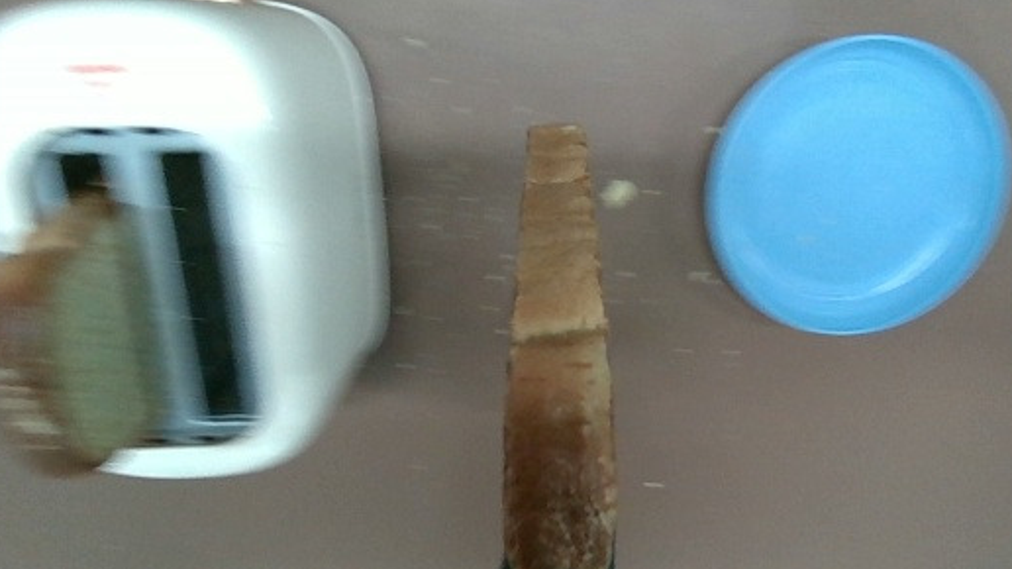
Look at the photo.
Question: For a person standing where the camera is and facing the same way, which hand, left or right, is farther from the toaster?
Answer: right

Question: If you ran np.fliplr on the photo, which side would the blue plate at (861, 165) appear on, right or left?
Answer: left

